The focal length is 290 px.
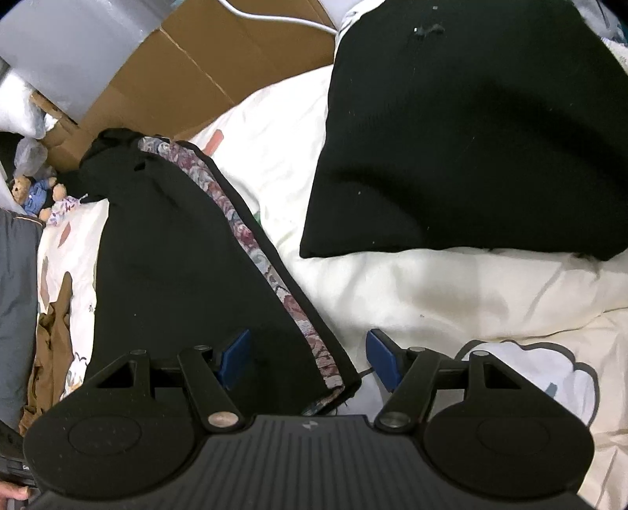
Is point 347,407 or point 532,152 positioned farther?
point 347,407

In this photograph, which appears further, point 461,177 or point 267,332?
point 267,332

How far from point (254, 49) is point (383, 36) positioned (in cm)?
25.5

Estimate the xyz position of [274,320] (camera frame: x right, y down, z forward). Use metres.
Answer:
(-0.024, 0.036, 0.189)

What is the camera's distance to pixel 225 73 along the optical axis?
39.3 cm

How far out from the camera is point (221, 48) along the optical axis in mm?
341

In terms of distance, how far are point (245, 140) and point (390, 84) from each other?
0.224 meters

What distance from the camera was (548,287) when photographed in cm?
11.1

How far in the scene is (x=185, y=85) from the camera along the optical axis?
16.65 inches

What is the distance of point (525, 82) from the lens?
9.2 cm

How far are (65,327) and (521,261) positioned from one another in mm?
719

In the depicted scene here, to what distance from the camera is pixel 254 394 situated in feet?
0.562

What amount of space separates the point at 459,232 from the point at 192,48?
0.473m

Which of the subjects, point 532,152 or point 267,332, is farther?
point 267,332

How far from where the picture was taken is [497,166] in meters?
0.114

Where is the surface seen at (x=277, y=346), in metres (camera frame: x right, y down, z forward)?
(-0.022, 0.052, 0.182)

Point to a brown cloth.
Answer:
(51, 341)

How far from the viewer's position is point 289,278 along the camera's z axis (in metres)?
0.198
